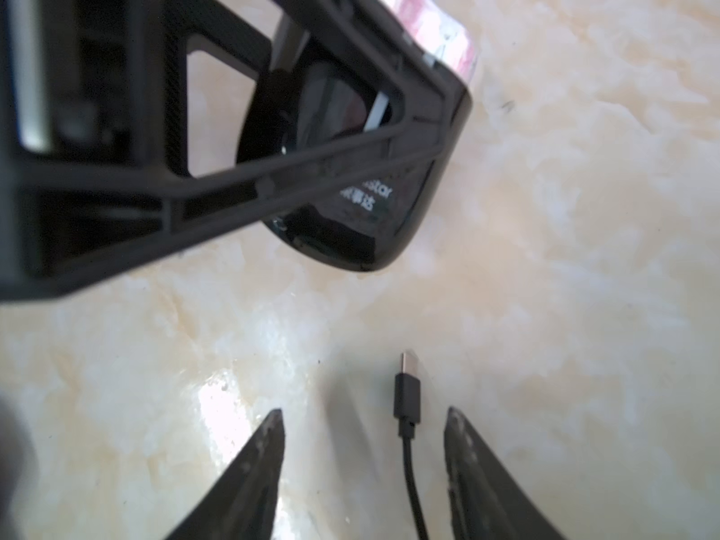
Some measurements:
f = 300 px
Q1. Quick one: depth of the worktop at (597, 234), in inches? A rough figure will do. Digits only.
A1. 5

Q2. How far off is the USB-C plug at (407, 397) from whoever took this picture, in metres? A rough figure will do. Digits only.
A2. 0.11

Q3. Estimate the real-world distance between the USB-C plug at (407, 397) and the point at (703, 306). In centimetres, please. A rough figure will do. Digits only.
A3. 12

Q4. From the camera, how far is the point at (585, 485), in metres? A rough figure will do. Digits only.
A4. 0.11

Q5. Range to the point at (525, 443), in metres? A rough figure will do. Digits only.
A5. 0.11

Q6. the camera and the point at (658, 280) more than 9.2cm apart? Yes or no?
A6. yes

